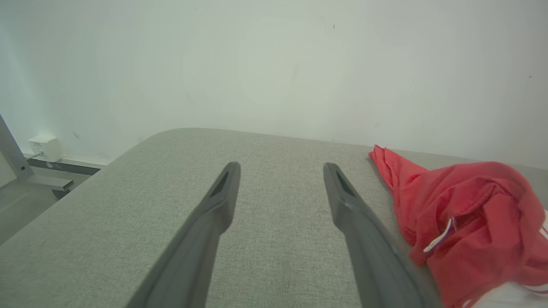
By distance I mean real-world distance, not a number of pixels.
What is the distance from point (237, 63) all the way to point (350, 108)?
1.114 ft

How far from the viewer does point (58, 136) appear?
0.73 m

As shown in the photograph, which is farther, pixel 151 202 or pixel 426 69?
pixel 426 69

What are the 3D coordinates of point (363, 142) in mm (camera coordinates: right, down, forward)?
(279, -18, 635)

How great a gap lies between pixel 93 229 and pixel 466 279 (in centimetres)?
35.7

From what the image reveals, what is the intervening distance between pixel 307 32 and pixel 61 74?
765 millimetres

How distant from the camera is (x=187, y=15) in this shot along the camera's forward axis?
0.52m

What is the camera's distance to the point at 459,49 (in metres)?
0.50

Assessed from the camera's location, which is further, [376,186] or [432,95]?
[432,95]

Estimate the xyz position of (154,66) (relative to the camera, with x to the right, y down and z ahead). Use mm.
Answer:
(-338, -236, 588)

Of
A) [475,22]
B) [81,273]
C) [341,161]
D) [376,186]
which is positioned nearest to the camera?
[81,273]

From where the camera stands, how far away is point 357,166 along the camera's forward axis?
1.176 ft

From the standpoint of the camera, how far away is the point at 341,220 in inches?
3.27

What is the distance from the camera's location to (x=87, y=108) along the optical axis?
2.181ft

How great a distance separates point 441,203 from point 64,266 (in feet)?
1.17

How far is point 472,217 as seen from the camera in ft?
0.51

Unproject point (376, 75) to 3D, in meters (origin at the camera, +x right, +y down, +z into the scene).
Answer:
(0.280, -0.196, 0.548)

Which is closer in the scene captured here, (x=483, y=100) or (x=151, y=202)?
(x=151, y=202)

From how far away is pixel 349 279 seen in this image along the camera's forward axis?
19.0cm

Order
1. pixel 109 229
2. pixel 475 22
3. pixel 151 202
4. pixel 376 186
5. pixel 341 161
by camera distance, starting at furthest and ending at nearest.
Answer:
pixel 475 22 → pixel 341 161 → pixel 376 186 → pixel 151 202 → pixel 109 229

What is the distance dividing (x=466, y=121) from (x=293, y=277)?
69.6 cm

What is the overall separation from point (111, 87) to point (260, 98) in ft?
1.53

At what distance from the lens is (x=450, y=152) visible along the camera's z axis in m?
0.62
